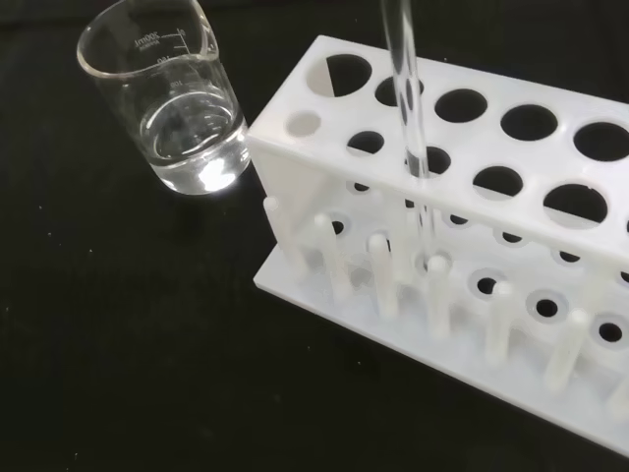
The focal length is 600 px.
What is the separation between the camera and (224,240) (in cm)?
34.8

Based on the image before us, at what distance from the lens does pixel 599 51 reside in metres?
0.372

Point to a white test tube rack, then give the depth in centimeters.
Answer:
(462, 247), 30.8 centimeters

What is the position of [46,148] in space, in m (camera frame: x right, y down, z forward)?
(-0.188, -0.061, 0.421)

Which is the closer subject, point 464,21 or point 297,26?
point 464,21

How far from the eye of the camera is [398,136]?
0.249m

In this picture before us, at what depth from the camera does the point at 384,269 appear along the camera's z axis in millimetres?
259

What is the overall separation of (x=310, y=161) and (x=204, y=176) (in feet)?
0.396

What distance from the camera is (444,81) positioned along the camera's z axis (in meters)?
0.260

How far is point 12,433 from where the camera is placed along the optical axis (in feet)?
1.009

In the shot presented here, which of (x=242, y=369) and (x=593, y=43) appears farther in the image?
(x=593, y=43)

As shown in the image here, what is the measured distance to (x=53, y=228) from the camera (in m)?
0.379

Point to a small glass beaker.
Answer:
(176, 102)

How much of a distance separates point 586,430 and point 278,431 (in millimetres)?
134

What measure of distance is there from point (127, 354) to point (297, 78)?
0.169 metres

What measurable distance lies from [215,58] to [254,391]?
0.546 ft

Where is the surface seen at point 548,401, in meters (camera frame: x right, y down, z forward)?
(0.099, 0.071, 0.261)

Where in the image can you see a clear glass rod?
(404,92)

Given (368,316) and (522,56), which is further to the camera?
(522,56)

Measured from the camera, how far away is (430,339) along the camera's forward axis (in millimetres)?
286
